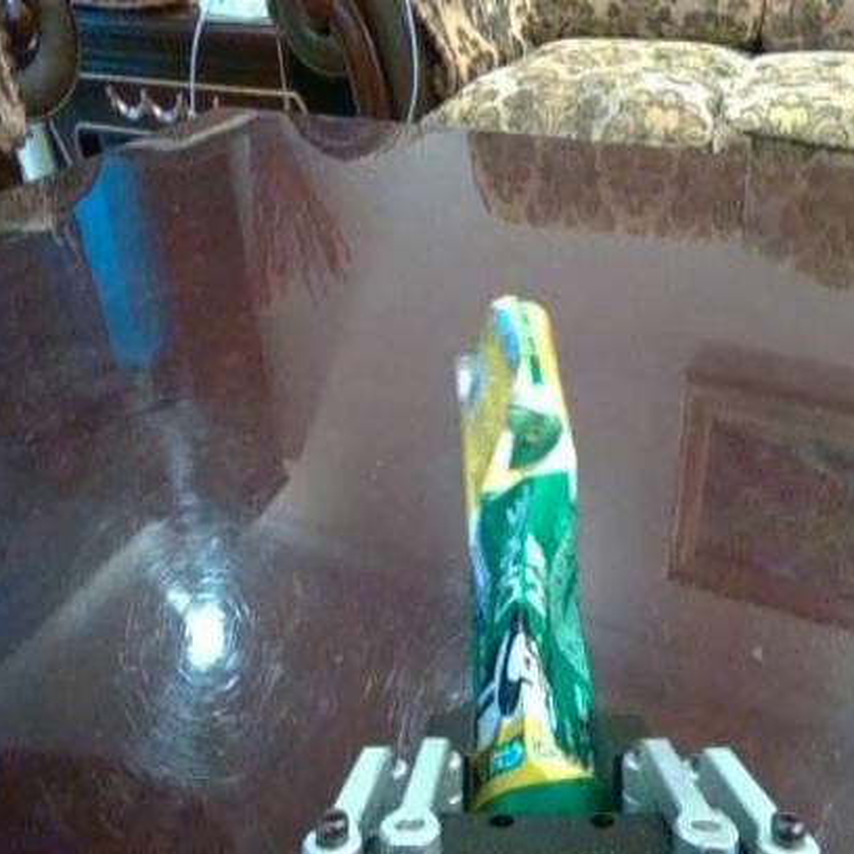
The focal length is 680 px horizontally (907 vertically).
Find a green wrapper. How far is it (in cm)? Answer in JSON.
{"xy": [518, 608], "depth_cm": 21.0}
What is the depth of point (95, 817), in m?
0.23
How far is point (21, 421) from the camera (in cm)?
39.9
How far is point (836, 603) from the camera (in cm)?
28.4
